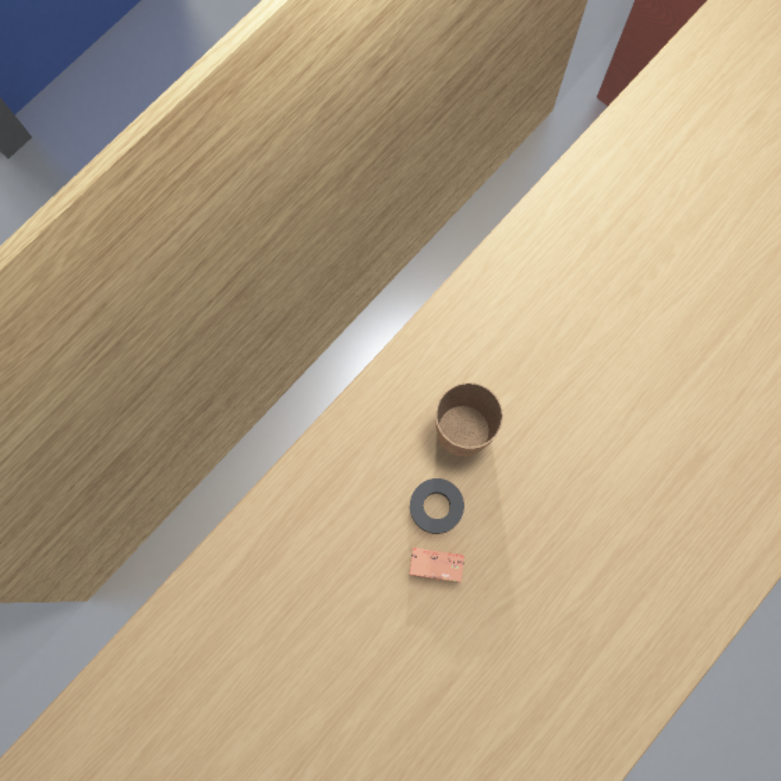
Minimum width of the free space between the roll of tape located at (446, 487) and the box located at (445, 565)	0.021 meters
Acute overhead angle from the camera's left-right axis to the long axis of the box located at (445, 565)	8°
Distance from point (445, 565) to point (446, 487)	0.092 meters
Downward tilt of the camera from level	77°
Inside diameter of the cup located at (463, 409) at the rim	0.073 meters
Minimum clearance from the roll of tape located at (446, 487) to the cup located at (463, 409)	0.033 meters
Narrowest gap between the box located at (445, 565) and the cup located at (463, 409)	0.116 meters
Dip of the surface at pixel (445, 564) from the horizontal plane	0°
